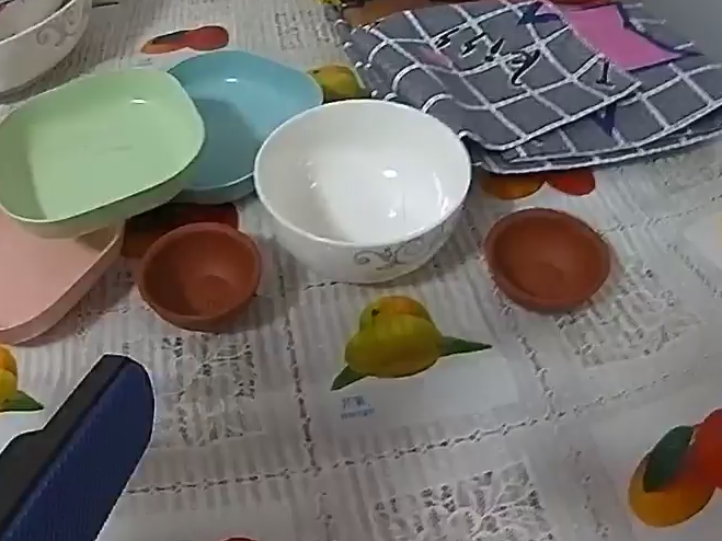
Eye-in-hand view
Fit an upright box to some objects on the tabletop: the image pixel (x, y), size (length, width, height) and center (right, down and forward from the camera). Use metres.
- small brown clay bowl: [195, 276], [0.067, 0.066, 0.024], [-0.092, 0.010, 0.380] m
- small brown clay bowl: [545, 260], [0.068, 0.062, 0.020], [0.106, -0.003, 0.381] m
- white bowl: [365, 191], [0.122, 0.122, 0.054], [0.001, -0.041, 0.396] m

